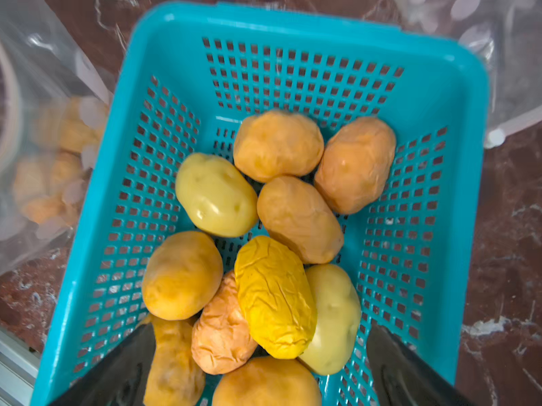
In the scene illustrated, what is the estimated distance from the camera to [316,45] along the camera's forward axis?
7.02 inches

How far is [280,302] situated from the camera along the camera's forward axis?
6.26 inches

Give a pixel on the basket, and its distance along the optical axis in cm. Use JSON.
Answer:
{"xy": [293, 20], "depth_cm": 17.3}

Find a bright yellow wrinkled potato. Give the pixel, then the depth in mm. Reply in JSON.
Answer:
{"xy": [273, 296], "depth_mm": 160}

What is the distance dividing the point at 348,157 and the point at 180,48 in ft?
0.564

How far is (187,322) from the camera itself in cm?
20.9

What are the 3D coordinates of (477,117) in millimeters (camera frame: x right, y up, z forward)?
(137, 53, 160)

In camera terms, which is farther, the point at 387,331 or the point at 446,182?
the point at 446,182

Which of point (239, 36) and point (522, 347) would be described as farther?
point (522, 347)

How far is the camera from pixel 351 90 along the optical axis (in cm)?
20.7

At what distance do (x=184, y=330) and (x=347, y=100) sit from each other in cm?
24.9

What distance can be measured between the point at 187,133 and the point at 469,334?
35.2cm

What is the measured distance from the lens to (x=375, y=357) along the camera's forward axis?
90mm

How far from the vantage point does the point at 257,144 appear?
212mm

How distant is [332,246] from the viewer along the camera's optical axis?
20.7 cm

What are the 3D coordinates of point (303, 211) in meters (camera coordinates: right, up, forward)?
(0.026, -0.007, 0.195)

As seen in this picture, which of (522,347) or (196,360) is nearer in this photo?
(196,360)

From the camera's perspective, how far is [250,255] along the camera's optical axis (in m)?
0.179

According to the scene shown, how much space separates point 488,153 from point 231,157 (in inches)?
11.26
